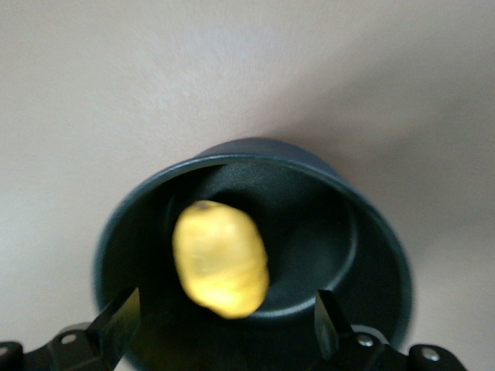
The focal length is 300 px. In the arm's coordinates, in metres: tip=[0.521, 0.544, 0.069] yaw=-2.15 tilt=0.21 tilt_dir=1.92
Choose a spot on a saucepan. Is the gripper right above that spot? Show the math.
Saucepan: pixel (309, 247)
Going straight down, the gripper lands at: (236, 272)
Offset right in the image ~ 0.049 m
Offset up in the image ~ -0.006 m (measured parallel to the ground, though from here the point appears above the landing spot)
Image right, in the arm's axes = (cos(yaw), sin(yaw)) = (cos(-2.15), sin(-2.15)) = (-0.547, -0.837)
Image up, in the arm's axes = (-sin(yaw), cos(yaw)) = (0.837, -0.547)
Move = offset right * image right + offset up * image up = 0.049 * (-0.547, -0.837) + (-0.006) * (0.837, -0.547) = (-0.032, -0.038) m
Target = tip + move = (0.521, 0.544) + (-0.032, -0.038) = (0.489, 0.506) m
Length of the move = sqrt((-0.032)**2 + (-0.038)**2) = 0.050 m
Lined up (within 0.02 m)? 0.050 >= 0.02, so no
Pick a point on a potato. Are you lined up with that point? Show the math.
Potato: pixel (220, 259)
Going straight down, the gripper lands at: (236, 272)
Offset right in the image ~ -0.009 m
Offset up in the image ~ 0.008 m
Image right, in the arm's axes = (cos(yaw), sin(yaw)) = (cos(-2.15), sin(-2.15)) = (-0.547, -0.837)
Image up, in the arm's axes = (-sin(yaw), cos(yaw)) = (0.837, -0.547)
Move = offset right * image right + offset up * image up = -0.009 * (-0.547, -0.837) + 0.008 * (0.837, -0.547) = (0.012, 0.003) m
Target = tip + move = (0.521, 0.544) + (0.012, 0.003) = (0.533, 0.547) m
Length of the move = sqrt(0.012**2 + 0.003**2) = 0.012 m
Lined up (within 0.02 m)? 0.012 < 0.02, so yes
